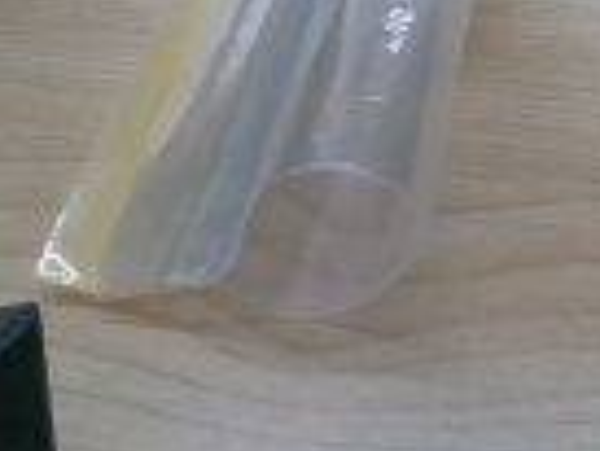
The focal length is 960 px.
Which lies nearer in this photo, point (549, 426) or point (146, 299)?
point (549, 426)

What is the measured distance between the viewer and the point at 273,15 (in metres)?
0.209

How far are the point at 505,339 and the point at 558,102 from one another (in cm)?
5.3

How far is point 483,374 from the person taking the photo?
150mm

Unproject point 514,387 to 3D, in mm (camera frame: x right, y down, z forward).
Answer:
(34, 26, 147)

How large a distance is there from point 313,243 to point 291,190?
0.011 meters

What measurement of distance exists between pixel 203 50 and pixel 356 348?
83 millimetres

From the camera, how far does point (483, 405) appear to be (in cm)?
14.7

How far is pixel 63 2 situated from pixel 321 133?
114 mm

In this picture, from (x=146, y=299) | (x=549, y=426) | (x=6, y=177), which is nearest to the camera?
(x=549, y=426)

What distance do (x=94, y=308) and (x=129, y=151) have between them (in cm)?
3.7

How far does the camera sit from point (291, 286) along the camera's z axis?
16.4 centimetres

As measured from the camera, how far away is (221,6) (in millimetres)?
217

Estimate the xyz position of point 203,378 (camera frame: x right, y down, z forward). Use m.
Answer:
(-0.016, 0.026, 0.160)

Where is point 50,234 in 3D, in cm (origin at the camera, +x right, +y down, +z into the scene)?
(-4.7, 0.2, 18.6)

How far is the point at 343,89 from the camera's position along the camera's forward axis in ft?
0.485

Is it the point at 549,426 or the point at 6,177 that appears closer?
the point at 549,426

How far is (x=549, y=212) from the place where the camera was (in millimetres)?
167

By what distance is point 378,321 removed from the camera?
160mm

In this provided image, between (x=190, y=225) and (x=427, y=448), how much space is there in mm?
60

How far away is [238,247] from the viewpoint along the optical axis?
15.7 centimetres

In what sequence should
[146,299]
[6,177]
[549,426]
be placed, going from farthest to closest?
[6,177]
[146,299]
[549,426]

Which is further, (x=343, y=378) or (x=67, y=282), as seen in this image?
(x=67, y=282)
